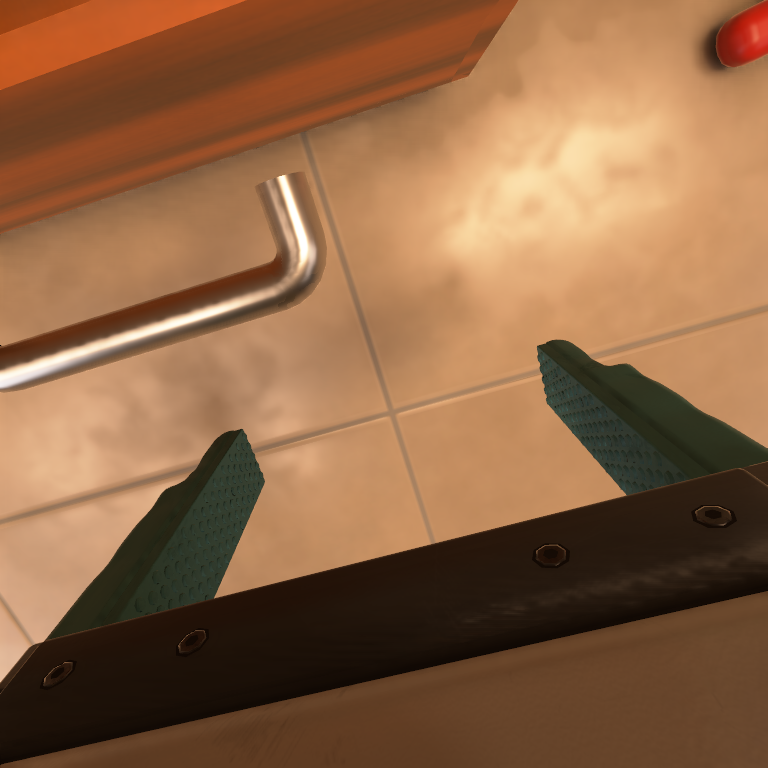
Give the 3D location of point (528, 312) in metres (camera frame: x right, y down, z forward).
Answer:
(0.082, -0.041, 0.283)

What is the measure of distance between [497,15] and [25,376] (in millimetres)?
186

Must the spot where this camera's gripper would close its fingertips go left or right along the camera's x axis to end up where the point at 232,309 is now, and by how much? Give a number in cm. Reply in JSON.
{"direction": "left", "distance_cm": 5.2}

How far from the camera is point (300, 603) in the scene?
0.230 ft

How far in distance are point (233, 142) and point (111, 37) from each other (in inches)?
4.50

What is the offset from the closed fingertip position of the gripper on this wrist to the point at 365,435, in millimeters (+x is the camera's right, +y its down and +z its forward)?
(-15, 20, 123)

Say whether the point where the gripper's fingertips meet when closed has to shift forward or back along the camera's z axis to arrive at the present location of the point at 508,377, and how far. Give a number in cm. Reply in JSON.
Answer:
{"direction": "forward", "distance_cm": 11.1}

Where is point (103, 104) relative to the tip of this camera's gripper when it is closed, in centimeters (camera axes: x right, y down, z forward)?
(-7.1, -7.9, -6.6)

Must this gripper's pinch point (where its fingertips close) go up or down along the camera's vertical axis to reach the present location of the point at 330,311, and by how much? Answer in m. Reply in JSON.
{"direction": "up", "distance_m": 0.053}

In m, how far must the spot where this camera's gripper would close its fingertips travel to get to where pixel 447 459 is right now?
0.138

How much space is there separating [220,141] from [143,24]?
0.348 feet

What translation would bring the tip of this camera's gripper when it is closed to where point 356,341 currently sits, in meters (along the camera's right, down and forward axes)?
(-0.020, -0.037, 0.103)

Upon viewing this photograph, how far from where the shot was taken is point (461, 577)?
66mm

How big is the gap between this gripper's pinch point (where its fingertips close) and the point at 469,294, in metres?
0.121

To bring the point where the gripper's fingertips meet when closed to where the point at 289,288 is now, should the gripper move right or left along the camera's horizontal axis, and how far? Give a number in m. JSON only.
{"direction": "left", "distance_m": 0.033}

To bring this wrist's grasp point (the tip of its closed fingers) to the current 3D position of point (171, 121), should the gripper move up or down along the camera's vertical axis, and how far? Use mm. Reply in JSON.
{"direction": "up", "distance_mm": 91}

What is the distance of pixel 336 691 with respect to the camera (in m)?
0.055

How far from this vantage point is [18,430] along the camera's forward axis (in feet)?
1.000

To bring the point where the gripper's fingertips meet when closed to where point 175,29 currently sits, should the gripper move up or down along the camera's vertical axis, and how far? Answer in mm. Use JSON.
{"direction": "up", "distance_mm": 79}

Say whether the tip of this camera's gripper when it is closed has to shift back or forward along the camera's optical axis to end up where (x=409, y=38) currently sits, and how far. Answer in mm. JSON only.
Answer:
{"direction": "back", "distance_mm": 43}
